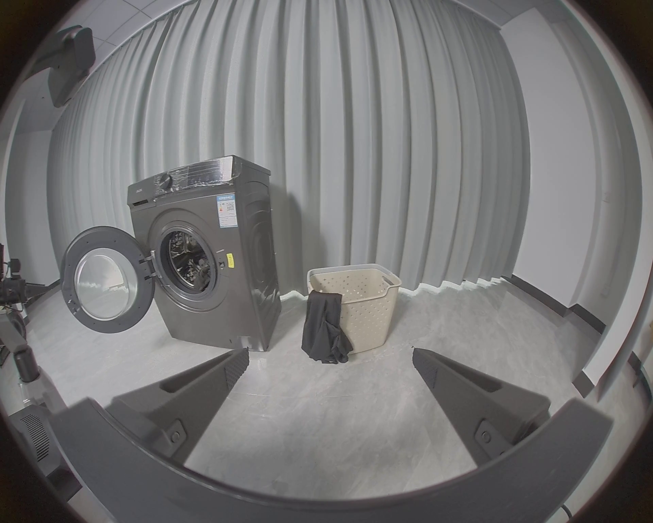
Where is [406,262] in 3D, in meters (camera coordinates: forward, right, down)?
(1.235, 0.580, 0.008)

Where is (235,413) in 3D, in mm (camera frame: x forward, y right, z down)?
(477, -337, 562)

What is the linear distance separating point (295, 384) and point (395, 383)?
40.9cm

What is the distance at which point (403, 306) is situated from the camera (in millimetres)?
1133

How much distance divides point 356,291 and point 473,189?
1.157 m

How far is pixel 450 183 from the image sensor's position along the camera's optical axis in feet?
3.326

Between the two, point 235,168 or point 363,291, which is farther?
point 363,291

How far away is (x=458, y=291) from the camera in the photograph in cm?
126.5

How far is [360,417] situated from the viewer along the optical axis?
487mm

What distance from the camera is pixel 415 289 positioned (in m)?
1.322

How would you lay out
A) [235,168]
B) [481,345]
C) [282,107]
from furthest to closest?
[282,107] > [481,345] > [235,168]

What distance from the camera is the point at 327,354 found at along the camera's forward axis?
64.1 cm

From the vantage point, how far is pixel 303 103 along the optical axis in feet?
2.676

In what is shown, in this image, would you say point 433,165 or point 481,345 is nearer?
point 481,345

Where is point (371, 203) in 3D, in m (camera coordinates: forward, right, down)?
(1.052, 0.277, -0.355)

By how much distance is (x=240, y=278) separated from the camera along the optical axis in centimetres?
62.4

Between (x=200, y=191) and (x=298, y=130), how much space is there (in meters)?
0.709

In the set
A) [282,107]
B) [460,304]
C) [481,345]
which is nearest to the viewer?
[481,345]

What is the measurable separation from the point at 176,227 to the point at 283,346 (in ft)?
2.375

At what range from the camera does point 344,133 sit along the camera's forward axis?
89.0 centimetres

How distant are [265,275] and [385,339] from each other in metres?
0.695

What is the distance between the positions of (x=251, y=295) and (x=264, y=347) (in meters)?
0.294

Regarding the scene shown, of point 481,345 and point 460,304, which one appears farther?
point 460,304
